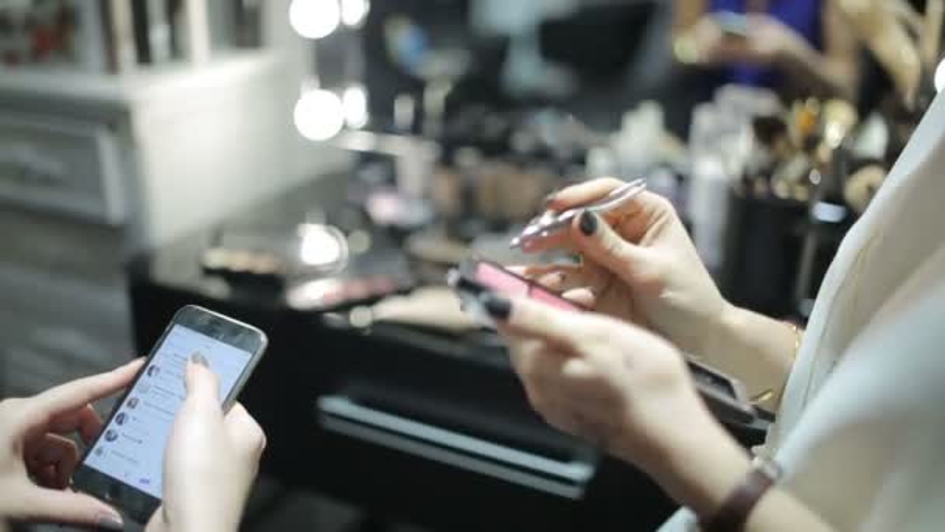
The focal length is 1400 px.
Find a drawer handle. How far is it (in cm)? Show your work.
Pixel: (454, 448)
Opposite edges: (317, 411), (585, 483)
Apparent size = √((585 − 317)² + (483 − 411)²) = 278 px
Physical size ≈ 27.5 cm
Distance = focal length × physical size / apparent size = 1400 × 27.5 / 278 = 138.5 cm
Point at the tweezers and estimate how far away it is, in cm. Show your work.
Pixel: (568, 217)
Opposite edges: (509, 243), (645, 184)
Apparent size = √((645 − 509)² + (243 − 184)²) = 148 px
Physical size ≈ 9.1 cm
Distance = focal length × physical size / apparent size = 1400 × 9.1 / 148 = 86.1 cm
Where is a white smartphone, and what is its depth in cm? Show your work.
Pixel: (159, 405)
Opposite edges: (97, 497), (229, 318)
Apparent size = √((229 − 97)² + (497 − 318)²) = 222 px
Physical size ≈ 12.7 cm
Distance = focal length × physical size / apparent size = 1400 × 12.7 / 222 = 80.1 cm
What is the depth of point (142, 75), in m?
1.51
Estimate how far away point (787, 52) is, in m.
1.46
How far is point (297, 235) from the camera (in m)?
1.56
